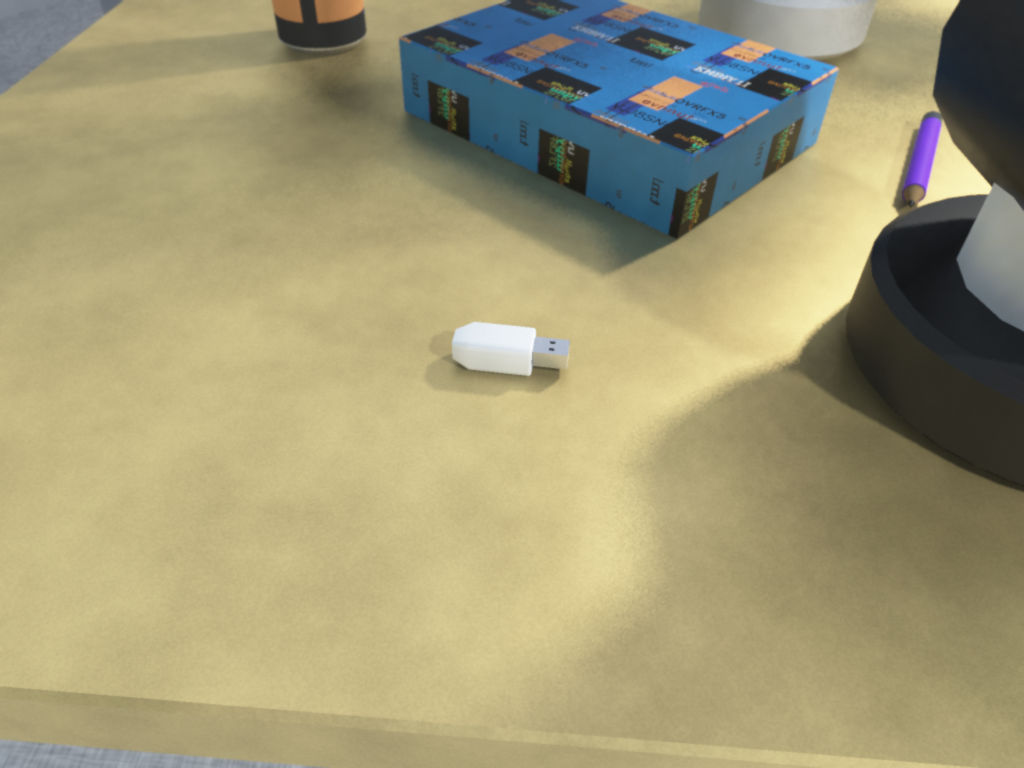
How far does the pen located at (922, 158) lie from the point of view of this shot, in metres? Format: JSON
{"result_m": 0.365}
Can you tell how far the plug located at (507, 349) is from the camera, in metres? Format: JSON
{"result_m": 0.259}
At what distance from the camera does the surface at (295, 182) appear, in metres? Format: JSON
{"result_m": 0.358}
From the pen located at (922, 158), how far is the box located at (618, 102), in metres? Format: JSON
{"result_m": 0.149}
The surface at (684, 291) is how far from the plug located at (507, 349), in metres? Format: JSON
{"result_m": 0.085}
